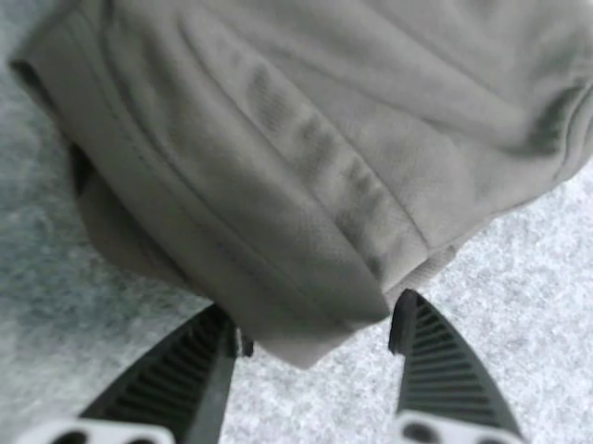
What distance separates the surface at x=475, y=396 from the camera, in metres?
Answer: 0.083
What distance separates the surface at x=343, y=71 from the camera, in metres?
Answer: 0.140
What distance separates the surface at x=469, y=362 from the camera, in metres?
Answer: 0.091
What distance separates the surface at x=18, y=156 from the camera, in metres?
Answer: 0.120
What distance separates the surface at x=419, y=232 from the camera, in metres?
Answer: 0.135
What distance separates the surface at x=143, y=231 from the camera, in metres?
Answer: 0.115
